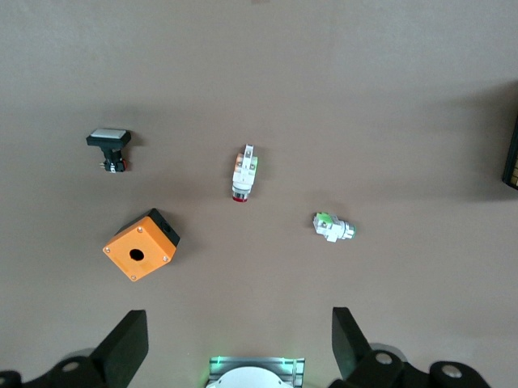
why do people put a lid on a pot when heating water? A lid keeps the heat in, so the water boils faster.
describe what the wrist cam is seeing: A few small parts, including an orange and black block and some white pieces, lie scattered on a plain greyish surface, with black gripper fingers at the bottom edge.
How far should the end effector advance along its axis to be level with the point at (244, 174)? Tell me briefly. Around 11.4 inches forward.
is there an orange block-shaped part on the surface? Yes, there's an orange and black one on the left side.
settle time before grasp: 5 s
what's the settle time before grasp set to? The settle time before grasp is 5 s.
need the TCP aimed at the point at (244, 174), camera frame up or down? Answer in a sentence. Move the hand up.
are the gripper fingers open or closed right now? Spread open
